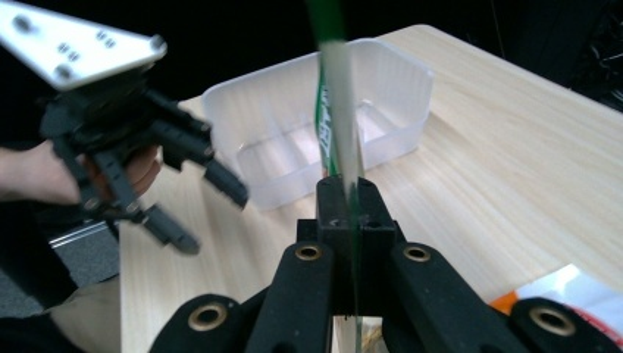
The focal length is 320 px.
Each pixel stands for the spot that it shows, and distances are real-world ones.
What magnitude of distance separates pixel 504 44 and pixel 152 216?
60.23 inches

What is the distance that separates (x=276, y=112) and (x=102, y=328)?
33.1 centimetres

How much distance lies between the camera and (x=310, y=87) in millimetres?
425

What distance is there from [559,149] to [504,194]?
0.341ft

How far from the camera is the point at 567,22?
1.07 m

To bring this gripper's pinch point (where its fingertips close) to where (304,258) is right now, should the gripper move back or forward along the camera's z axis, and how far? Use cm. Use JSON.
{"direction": "back", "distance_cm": 4.4}

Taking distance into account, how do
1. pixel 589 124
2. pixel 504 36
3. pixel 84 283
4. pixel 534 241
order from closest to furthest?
pixel 534 241 → pixel 589 124 → pixel 84 283 → pixel 504 36

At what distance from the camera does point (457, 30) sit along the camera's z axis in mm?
1379

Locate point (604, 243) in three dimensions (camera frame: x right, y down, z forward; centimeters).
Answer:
(25.8, 5.9, 27.9)

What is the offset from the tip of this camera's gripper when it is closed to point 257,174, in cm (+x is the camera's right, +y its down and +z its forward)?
(-7.5, -0.9, 28.6)

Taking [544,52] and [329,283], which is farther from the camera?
[544,52]

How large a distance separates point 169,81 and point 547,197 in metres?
0.95

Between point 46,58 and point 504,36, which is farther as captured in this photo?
point 504,36

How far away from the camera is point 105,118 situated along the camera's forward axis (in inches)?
8.53

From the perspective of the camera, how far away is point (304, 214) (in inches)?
13.64

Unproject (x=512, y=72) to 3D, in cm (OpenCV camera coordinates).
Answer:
(30.8, -15.8, 48.5)

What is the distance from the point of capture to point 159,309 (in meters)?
0.29

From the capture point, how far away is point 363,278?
0.251 feet

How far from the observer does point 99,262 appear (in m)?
1.13

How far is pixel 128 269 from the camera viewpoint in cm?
32.4

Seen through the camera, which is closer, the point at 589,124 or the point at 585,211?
the point at 585,211

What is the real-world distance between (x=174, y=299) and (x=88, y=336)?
0.16 m

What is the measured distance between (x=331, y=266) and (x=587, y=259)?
1.032 feet

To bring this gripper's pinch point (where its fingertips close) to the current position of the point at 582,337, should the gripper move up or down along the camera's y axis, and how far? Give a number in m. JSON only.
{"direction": "down", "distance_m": 0.018}

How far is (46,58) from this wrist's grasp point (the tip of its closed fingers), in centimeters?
18.0

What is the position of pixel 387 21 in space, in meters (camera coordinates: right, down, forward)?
(0.292, -0.594, 1.220)

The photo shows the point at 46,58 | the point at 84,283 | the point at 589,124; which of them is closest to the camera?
the point at 46,58
